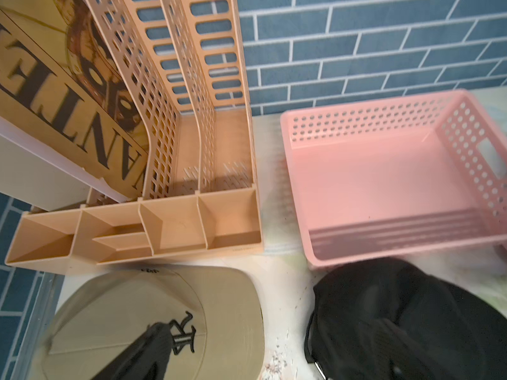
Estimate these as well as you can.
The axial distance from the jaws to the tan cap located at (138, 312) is 10 cm.
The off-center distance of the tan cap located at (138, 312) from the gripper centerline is 14 cm left.
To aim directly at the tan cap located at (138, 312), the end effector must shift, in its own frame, down.
